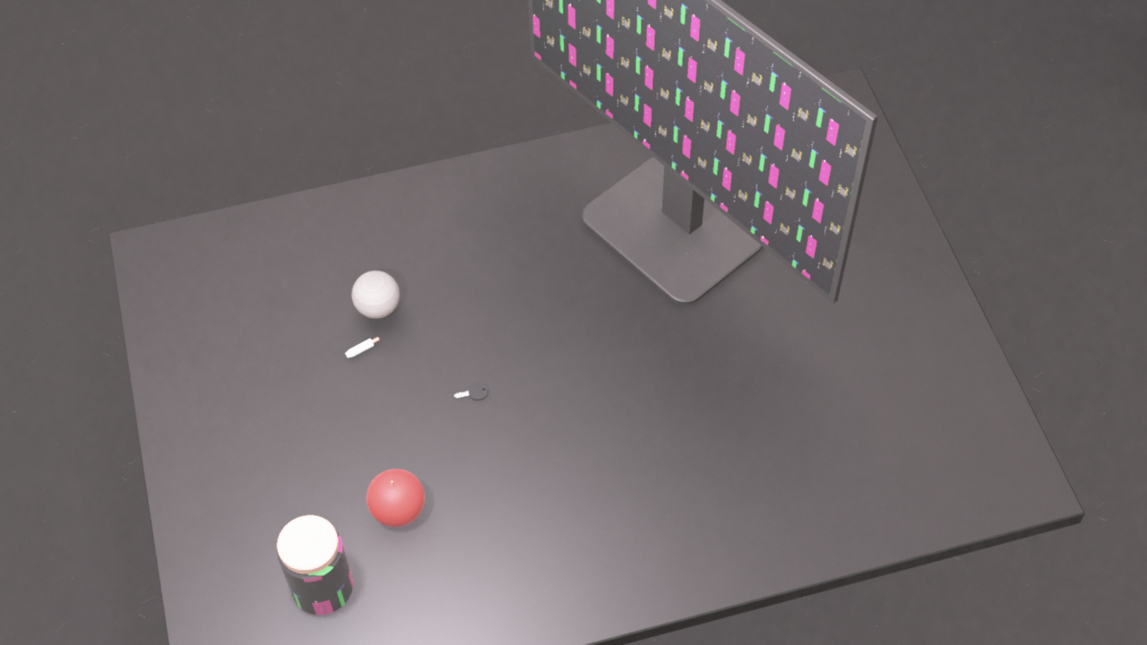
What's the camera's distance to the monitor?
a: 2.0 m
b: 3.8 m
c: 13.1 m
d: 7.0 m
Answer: a
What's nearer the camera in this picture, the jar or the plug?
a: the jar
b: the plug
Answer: a
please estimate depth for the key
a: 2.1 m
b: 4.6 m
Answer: a
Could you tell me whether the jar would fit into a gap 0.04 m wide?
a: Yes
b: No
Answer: b
